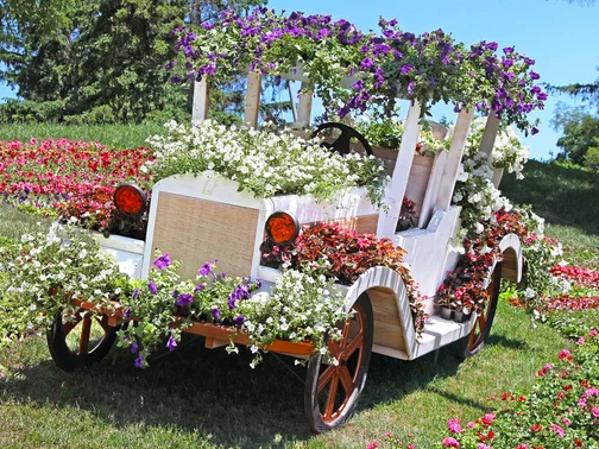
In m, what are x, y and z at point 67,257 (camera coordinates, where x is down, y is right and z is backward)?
(0.18, -1.29, -4.85)

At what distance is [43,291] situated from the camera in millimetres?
4727

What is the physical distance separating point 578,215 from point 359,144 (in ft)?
54.6

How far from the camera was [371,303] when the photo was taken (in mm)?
5130

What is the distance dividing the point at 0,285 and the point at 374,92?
132 inches

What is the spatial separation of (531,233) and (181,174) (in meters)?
3.91

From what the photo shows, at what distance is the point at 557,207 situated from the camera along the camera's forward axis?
72.4ft

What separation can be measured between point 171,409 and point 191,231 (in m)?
1.03

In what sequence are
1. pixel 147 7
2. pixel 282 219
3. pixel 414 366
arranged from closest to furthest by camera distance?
pixel 282 219, pixel 414 366, pixel 147 7

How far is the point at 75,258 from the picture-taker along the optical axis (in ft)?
15.9

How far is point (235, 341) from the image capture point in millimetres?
4409

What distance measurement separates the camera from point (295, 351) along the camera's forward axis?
4398 mm

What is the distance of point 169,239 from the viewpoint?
4869mm

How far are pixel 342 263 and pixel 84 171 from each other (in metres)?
10.3

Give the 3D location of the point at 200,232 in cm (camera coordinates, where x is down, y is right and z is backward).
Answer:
(4, -54, -478)

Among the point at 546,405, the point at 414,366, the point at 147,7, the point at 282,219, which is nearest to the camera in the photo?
the point at 282,219

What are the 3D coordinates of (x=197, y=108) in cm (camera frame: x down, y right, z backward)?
(-77, -67, -579)

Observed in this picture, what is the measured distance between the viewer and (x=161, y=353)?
19.3ft

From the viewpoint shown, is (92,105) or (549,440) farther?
(92,105)

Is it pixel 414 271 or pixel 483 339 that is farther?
pixel 483 339

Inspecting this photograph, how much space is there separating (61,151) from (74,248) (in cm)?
1112

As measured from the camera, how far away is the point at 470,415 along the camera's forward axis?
5800 mm

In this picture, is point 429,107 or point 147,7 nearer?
point 429,107
